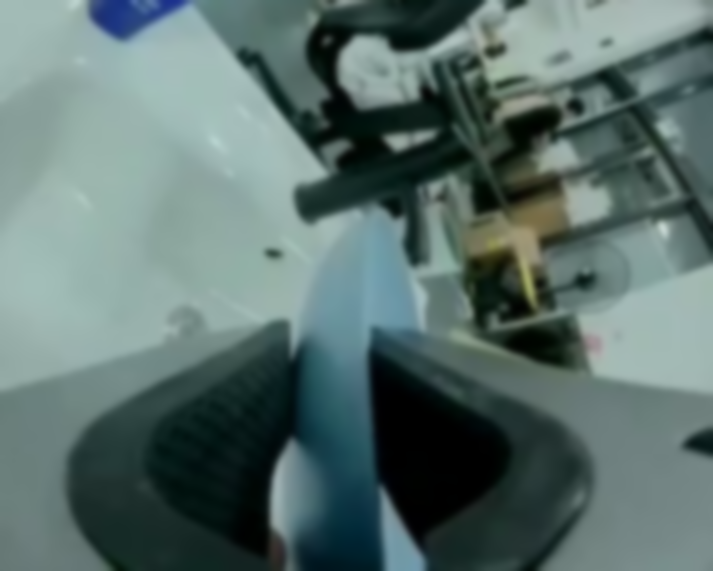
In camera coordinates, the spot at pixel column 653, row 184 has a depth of 3.75 m.
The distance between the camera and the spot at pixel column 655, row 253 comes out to 3.54 m.
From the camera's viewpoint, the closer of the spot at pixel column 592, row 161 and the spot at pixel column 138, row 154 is the spot at pixel column 138, row 154.
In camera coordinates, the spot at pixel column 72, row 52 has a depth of 0.17 m.
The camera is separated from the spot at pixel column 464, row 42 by 4.04 m.
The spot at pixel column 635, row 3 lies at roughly 3.99 m from the camera.
